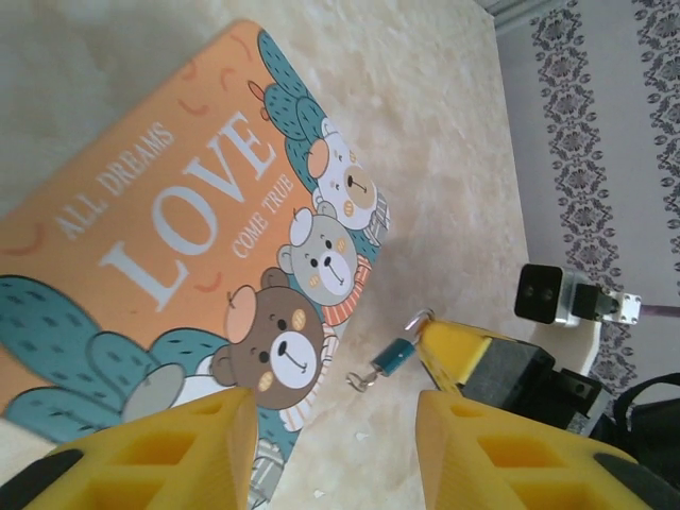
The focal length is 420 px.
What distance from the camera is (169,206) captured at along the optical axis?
0.144 m

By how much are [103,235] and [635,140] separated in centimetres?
71.0

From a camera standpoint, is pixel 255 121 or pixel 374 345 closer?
pixel 255 121

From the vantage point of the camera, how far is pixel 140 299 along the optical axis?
133 mm

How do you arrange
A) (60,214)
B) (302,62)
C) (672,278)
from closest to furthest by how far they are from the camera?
(60,214) < (302,62) < (672,278)

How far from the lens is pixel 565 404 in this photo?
0.250m

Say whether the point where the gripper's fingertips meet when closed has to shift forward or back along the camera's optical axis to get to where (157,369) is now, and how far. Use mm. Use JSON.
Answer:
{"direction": "forward", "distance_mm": 41}

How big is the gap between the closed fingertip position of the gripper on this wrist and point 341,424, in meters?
0.219

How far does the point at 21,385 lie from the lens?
0.354 ft

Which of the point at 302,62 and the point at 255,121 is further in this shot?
the point at 302,62

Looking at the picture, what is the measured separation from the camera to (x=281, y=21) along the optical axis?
0.984ft

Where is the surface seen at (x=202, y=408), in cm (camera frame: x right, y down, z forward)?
(-2.5, 2.9, 8.0)

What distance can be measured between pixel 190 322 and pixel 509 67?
2.432 feet

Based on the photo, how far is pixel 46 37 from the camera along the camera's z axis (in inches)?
7.35

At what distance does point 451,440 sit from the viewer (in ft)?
0.229

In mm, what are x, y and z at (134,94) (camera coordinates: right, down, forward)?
(-102, -85, 213)

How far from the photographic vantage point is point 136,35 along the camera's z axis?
0.716ft

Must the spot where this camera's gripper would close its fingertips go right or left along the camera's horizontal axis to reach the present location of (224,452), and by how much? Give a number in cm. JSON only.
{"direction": "left", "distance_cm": 1.9}

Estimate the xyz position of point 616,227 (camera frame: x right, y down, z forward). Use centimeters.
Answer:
(42.3, -4.6, 61.7)

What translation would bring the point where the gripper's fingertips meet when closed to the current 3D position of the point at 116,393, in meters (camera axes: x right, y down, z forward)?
(-0.066, 0.006, 0.031)

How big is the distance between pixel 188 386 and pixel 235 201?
7.1 cm

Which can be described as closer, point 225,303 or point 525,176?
point 225,303

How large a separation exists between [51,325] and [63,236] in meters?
0.025

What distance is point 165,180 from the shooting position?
0.143 meters

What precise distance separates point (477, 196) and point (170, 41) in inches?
15.68

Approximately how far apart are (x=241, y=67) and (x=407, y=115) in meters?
0.275

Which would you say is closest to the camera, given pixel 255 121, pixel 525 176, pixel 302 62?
pixel 255 121
